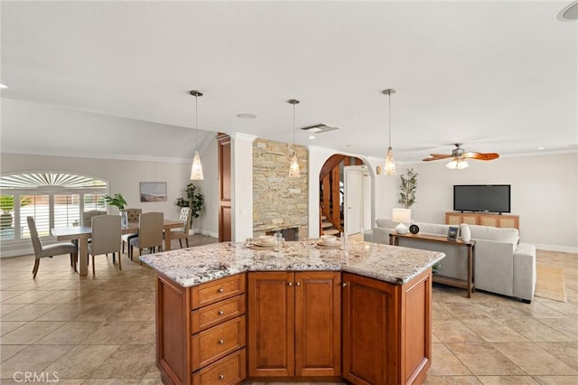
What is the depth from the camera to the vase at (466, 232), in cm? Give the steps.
Edge pixels: (464, 223), (466, 242)
Actual span across the line of sight ≈ 26.8 cm
Apparent span = sqrt((466 - 464)^2 + (242 - 223)^2) = 19 px
Focal length ≈ 280 px
Distance from the camera = focal length * actual span / apparent span = 280 * 26.8 / 19 = 394.9 cm
